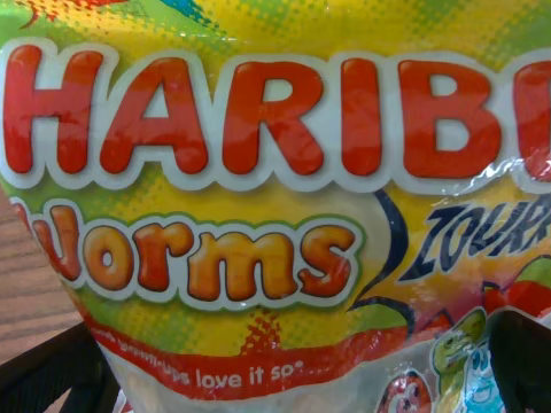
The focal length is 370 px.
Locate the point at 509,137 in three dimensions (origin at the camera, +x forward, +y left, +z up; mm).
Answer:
(56, -37, 11)

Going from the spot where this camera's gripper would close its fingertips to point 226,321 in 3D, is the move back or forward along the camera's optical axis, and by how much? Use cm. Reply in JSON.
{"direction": "back", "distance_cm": 3.3}

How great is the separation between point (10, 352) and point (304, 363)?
11.2 centimetres

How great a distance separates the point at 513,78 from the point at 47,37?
0.240ft

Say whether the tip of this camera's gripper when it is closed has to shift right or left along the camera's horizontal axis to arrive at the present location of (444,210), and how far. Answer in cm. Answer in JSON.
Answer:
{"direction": "right", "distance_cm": 1.9}

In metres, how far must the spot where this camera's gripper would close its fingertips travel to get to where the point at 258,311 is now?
0.039

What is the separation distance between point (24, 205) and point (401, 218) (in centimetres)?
6.1

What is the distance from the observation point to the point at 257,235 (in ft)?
0.191

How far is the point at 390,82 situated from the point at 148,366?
63 millimetres

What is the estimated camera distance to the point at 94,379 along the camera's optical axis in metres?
0.087

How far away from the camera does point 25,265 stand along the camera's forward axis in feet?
0.389

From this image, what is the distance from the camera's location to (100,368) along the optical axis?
0.087 metres

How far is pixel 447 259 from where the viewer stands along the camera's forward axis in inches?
2.44

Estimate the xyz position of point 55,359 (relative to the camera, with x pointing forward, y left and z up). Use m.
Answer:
(0.073, 0.041, -0.029)

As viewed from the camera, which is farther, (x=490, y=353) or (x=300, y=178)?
(x=490, y=353)

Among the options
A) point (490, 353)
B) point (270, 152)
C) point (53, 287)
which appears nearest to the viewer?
point (270, 152)

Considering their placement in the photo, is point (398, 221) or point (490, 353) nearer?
point (398, 221)

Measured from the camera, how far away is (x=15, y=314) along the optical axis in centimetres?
12.4

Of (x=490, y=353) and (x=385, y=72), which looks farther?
(x=490, y=353)

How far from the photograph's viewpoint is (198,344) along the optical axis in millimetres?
64

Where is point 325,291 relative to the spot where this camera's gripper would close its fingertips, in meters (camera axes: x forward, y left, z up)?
(-0.034, 0.000, 0.020)

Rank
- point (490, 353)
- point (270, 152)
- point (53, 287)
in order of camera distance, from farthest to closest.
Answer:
point (53, 287) > point (490, 353) > point (270, 152)

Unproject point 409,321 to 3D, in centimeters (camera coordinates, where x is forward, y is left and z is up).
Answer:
(6.6, -2.4, -2.1)

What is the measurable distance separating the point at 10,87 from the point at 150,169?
0.025 meters

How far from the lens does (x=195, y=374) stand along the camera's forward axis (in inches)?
2.56

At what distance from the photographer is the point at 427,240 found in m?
0.060

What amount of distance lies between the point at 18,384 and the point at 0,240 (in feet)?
0.225
